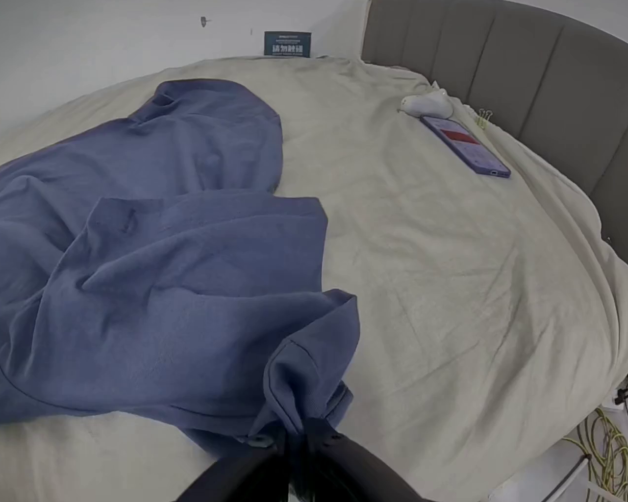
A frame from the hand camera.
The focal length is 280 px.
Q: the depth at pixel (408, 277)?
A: 186 mm
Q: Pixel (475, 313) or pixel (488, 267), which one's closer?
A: Pixel (475, 313)
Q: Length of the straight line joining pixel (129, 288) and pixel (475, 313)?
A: 223 mm
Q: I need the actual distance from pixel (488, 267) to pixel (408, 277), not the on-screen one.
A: 83 mm
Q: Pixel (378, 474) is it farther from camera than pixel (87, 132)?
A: No
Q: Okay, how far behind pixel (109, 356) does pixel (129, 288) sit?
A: 23 mm
